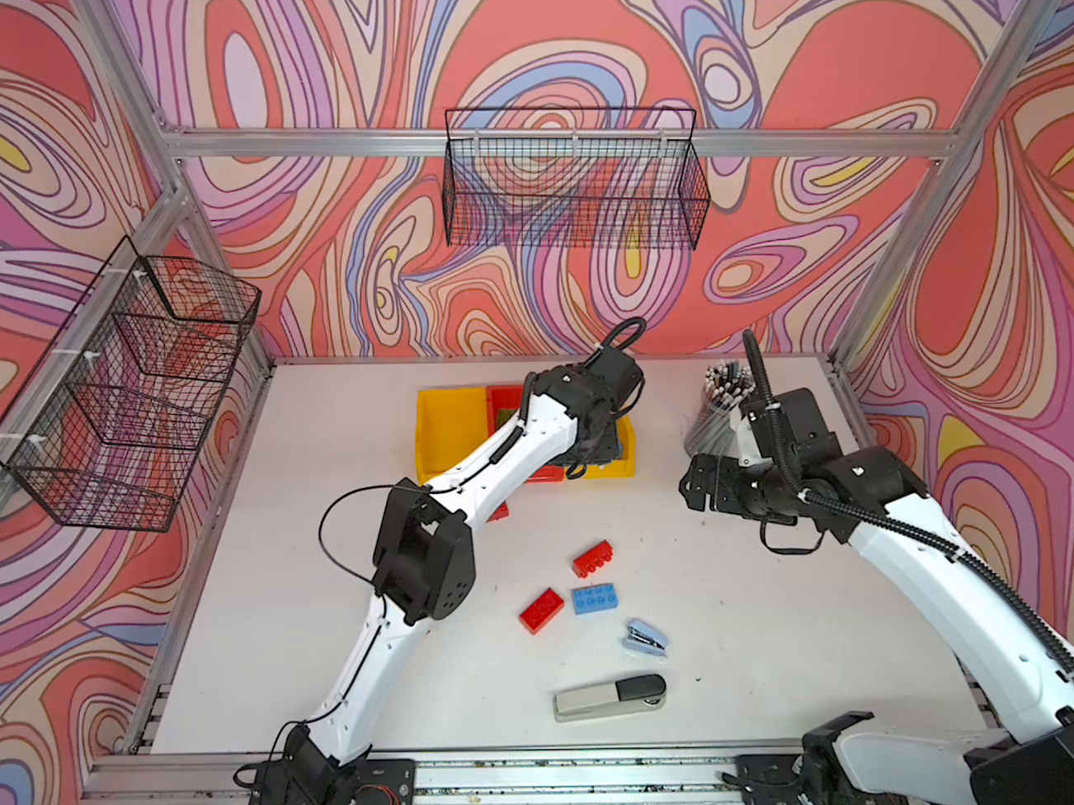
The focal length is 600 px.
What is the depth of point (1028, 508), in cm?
80.8
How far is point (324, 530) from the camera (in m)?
0.584
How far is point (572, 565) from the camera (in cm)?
93.9
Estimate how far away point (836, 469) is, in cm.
53.4
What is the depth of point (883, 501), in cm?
50.7
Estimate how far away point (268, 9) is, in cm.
81.3
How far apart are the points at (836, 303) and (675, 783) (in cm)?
91.8
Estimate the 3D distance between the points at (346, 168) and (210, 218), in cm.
25.9
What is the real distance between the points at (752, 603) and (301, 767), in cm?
64.6
